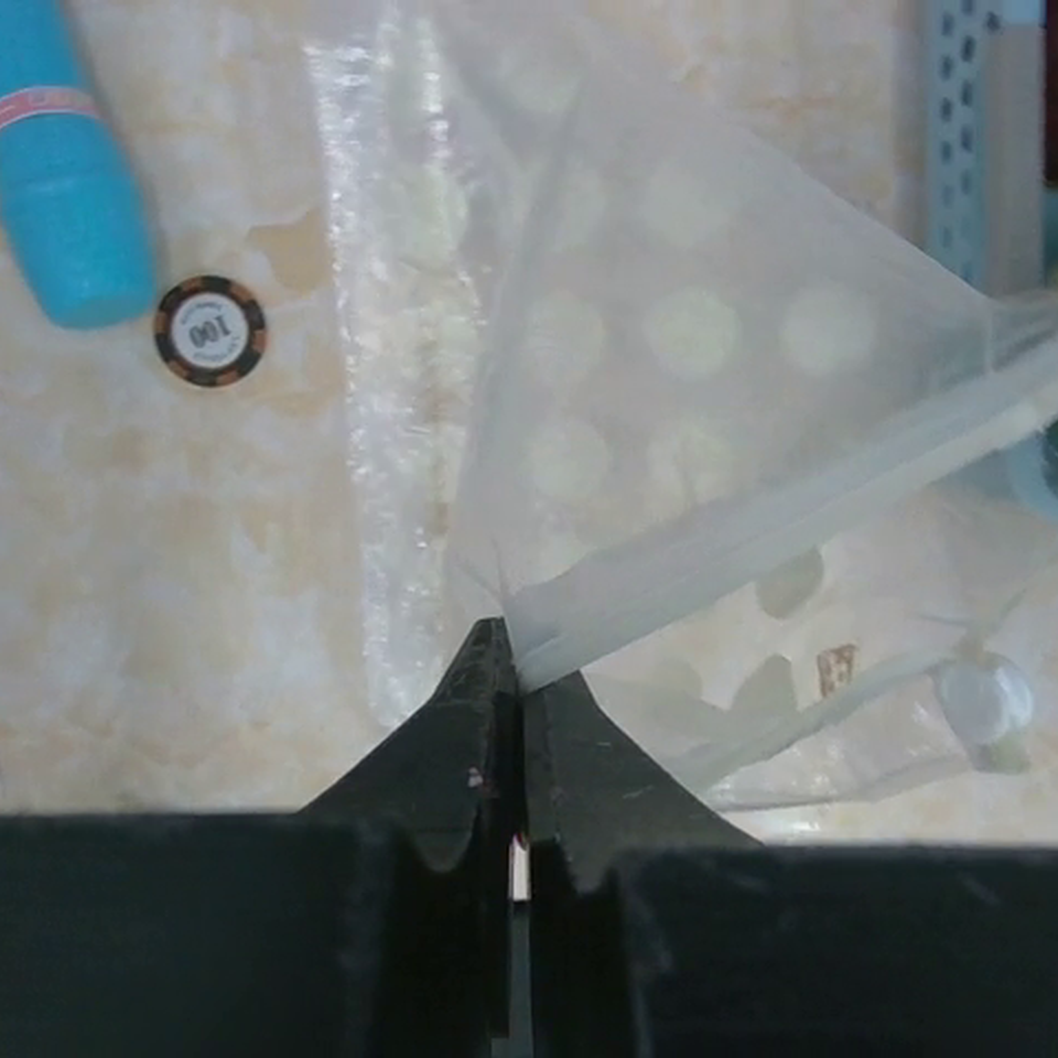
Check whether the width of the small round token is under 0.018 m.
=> no
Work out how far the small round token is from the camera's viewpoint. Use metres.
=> 0.341 m
